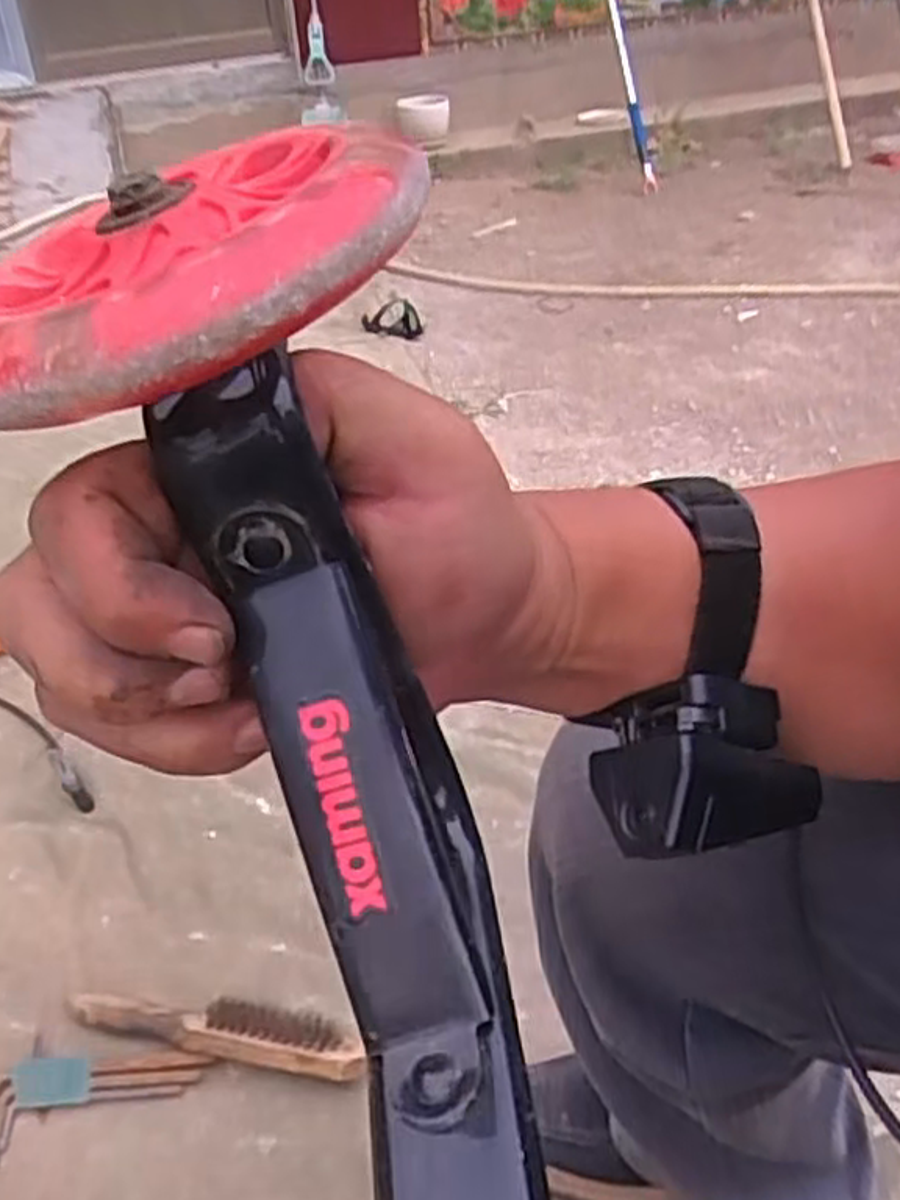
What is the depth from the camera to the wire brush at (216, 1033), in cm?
86.1
